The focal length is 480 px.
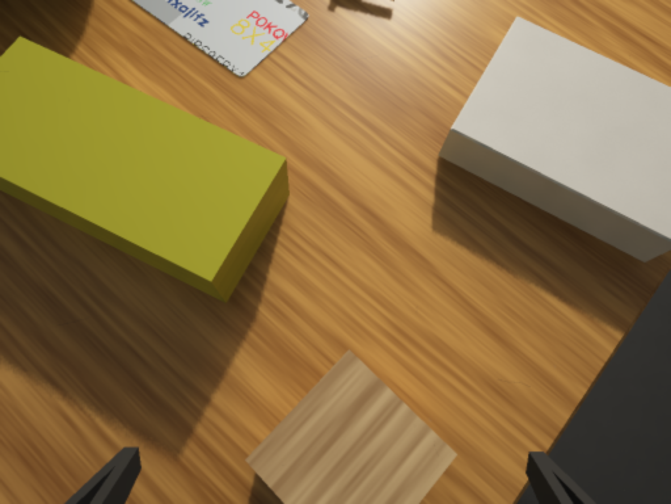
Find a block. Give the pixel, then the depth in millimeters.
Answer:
(351,445), 141 millimeters

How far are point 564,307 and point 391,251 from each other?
0.078 m

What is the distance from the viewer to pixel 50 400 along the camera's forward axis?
0.182 m

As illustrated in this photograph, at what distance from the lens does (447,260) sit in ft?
0.688

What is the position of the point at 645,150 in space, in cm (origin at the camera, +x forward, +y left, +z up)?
(20.8, -13.5, 4.4)

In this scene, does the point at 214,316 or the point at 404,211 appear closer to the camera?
the point at 214,316

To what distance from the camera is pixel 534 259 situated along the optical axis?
0.212m

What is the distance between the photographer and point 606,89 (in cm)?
21.8

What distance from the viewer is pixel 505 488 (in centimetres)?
18.0

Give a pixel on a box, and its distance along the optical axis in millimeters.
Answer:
(572,138), 208 millimeters

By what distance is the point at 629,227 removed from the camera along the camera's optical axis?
200mm

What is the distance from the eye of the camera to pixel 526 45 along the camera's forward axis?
22.5 centimetres

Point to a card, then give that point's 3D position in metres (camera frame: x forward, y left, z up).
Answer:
[231, 26], at (0.247, 0.054, 0.117)

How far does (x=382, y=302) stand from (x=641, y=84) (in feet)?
0.517

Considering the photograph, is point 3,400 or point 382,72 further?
point 382,72

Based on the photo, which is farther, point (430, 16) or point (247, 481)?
point (430, 16)

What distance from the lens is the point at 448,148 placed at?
21.9cm

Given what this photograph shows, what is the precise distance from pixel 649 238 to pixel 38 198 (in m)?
0.246

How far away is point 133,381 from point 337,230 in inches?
4.07

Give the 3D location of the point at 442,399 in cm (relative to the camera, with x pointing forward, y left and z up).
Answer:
(18.9, -4.2, -5.9)
